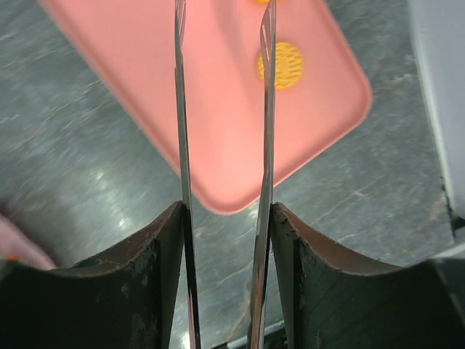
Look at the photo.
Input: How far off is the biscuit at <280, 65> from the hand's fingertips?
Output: 198 millimetres
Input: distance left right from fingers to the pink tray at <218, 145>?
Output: Left: 10 millimetres
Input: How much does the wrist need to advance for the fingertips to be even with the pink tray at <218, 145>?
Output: 140 millimetres
